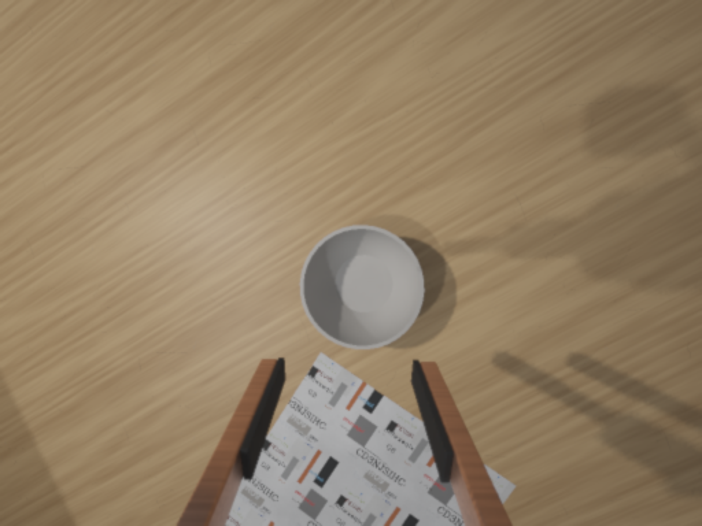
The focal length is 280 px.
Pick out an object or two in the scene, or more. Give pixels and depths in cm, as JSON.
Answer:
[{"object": "bowl", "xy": [362, 286], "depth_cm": 26.0}]

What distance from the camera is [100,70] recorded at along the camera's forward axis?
0.967 feet

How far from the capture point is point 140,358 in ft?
0.96

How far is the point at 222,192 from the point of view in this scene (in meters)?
0.28

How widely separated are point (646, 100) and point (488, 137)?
0.418ft

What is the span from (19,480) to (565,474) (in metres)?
0.56

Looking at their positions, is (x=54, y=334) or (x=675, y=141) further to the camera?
(x=54, y=334)

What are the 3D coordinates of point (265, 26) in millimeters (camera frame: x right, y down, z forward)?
(-83, -230, 273)

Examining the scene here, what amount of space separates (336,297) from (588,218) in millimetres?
230

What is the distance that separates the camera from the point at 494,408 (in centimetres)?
25.1

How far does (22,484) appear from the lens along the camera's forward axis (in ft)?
1.02

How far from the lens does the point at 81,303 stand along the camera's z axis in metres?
0.30

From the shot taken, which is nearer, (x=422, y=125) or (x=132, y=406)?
(x=422, y=125)

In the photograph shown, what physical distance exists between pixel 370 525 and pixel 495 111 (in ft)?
1.31

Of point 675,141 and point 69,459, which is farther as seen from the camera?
point 69,459

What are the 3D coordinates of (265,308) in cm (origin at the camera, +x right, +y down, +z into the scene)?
(-8.4, 4.5, 27.6)

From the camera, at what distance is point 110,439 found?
29.8 cm

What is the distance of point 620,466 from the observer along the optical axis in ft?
0.79
